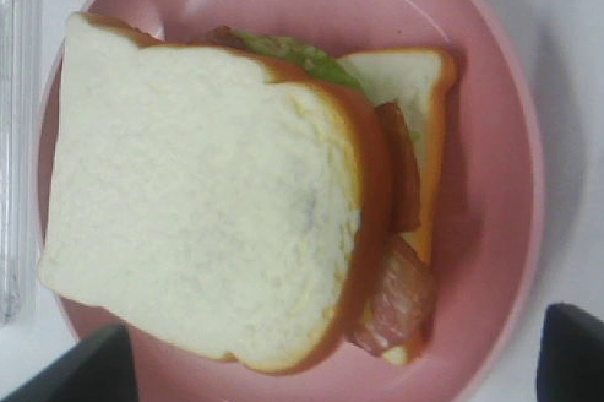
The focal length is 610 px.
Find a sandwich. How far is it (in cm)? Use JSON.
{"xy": [208, 190], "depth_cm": 19.7}
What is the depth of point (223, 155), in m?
0.193
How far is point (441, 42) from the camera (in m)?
0.205
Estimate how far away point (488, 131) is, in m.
0.202
